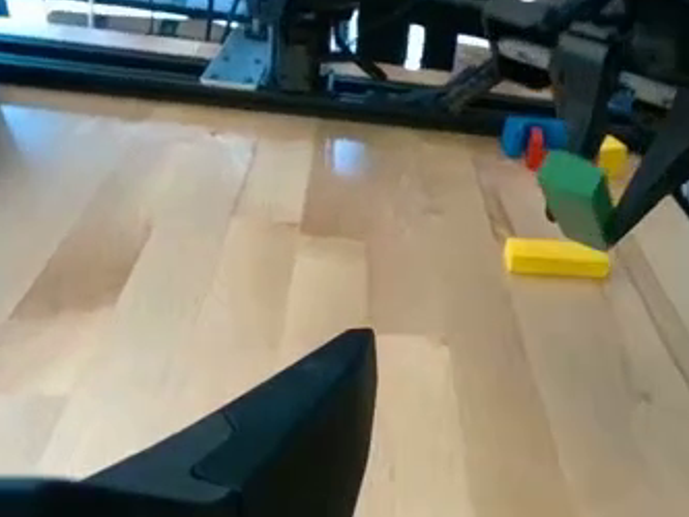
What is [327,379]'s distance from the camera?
86 mm

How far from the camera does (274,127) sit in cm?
61.1

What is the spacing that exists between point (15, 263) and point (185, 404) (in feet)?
0.51

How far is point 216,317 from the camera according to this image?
0.40 metres

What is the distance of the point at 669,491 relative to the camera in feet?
1.01

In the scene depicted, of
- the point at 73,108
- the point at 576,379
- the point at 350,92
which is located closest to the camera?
the point at 576,379

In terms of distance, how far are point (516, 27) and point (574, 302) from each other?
0.19 metres

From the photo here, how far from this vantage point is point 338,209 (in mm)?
506

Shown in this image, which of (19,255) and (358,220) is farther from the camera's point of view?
(358,220)

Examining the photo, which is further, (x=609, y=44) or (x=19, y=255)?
(x=19, y=255)

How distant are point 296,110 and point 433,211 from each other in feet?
0.64

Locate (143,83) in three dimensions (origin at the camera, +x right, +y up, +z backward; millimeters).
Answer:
(-175, 157, -635)

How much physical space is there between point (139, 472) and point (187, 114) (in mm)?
582

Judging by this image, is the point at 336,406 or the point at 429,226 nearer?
the point at 336,406

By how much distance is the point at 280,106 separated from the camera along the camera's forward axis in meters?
0.64

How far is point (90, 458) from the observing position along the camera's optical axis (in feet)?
1.04

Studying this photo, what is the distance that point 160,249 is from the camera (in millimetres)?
448

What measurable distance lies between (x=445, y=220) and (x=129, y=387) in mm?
254

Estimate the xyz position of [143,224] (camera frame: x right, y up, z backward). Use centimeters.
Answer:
(-12.9, 2.3, -47.1)

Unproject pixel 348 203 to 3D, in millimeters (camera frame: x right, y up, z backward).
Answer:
(5, 42, -513)

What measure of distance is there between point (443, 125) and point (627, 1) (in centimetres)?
35.3

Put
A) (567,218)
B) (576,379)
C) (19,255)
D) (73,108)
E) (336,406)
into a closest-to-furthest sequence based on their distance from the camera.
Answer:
(336,406), (567,218), (576,379), (19,255), (73,108)

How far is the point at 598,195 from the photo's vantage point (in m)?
0.27
